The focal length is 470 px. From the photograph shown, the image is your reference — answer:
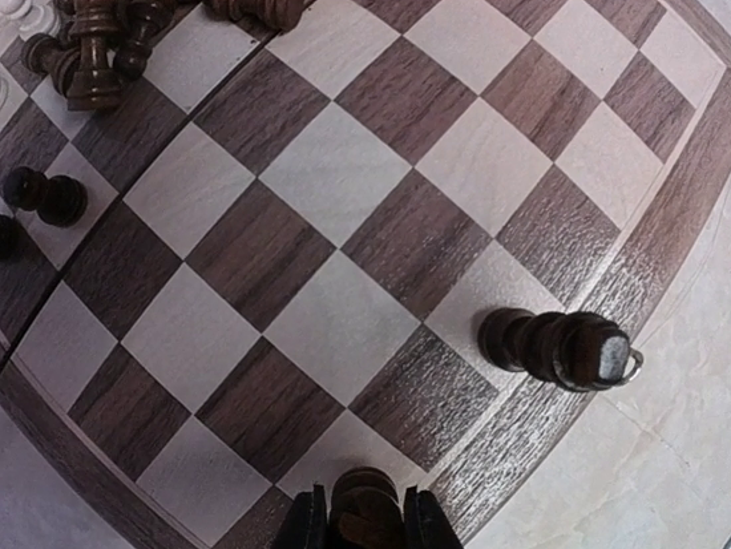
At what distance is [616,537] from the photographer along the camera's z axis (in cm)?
14.7

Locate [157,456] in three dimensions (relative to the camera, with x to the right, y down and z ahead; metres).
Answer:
(-0.060, 0.052, 0.119)

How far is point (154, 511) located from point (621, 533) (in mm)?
170

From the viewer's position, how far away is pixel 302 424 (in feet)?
0.40

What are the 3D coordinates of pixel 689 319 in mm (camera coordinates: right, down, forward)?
(127, 17, 153)

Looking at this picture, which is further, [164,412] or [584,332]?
[164,412]

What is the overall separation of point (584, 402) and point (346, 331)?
0.242ft

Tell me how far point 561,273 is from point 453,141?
0.05m

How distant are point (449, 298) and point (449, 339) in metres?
0.01

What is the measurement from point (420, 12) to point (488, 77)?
3.0cm

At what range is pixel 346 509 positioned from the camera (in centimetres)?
8.8

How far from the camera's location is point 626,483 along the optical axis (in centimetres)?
14.9

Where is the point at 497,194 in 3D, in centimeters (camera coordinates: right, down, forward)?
(3.7, -2.2, 12.8)

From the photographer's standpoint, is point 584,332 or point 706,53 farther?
point 706,53

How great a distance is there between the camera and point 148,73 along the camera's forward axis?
126 mm

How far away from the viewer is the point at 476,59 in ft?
0.43

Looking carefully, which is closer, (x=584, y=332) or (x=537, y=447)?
(x=584, y=332)

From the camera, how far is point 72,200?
0.379 ft

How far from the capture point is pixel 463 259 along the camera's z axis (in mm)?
126

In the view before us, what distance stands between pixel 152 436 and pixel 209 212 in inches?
2.61

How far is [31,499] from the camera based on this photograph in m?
0.14
